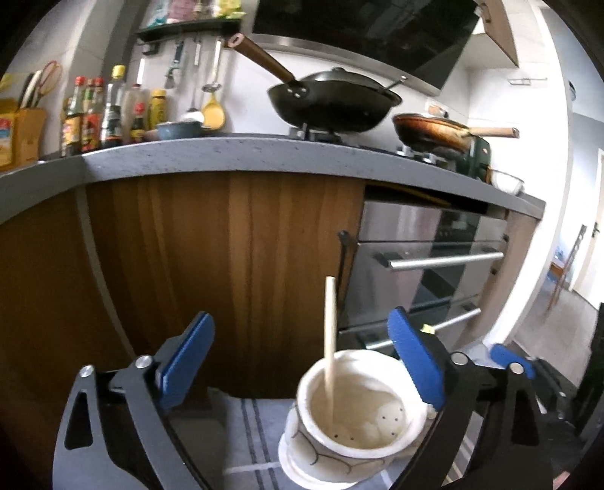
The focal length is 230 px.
distant one of the spot at column 437, row 161, the spot at column 305, row 418:
the spot at column 437, row 161
distant one of the spot at column 374, row 195, the spot at column 452, row 114:
the spot at column 452, row 114
distant one of the spot at column 389, row 366, the spot at column 372, row 267:
the spot at column 372, row 267
the spot at column 224, row 158 z-depth:
27 centimeters
the spot at column 389, row 366 to the spot at column 305, row 418 dist:
7 centimeters
line length the spot at column 224, row 158 to the spot at column 437, row 161:
76 centimeters
